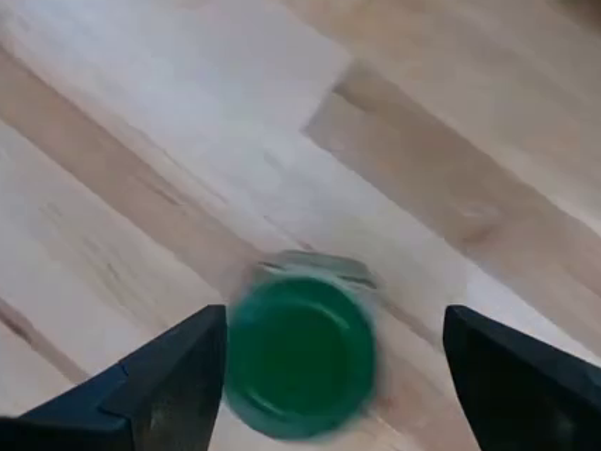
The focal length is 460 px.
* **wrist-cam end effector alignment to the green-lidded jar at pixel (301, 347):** left by 0.9 cm; down by 0.8 cm
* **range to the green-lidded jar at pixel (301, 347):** 11.4 cm
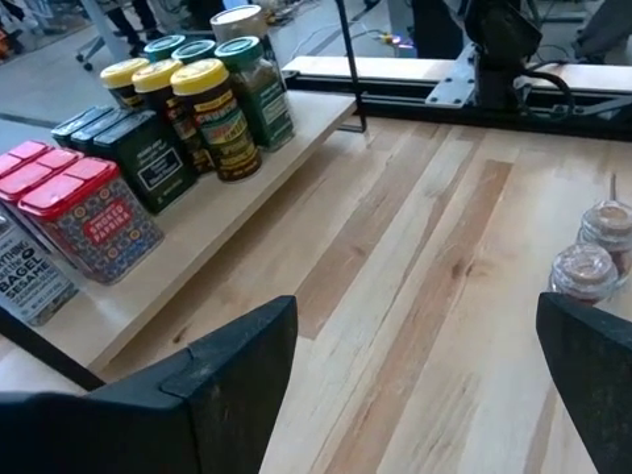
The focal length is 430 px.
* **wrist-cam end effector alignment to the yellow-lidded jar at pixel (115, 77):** left by 26.0 cm; up by 6.5 cm
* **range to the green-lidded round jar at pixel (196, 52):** 41.4 cm
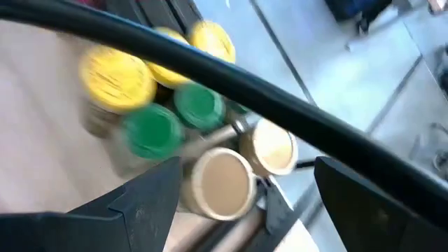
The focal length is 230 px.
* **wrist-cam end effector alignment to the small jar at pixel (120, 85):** left by 8.8 cm; up by 2.7 cm
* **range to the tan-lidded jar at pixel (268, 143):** 22.4 cm
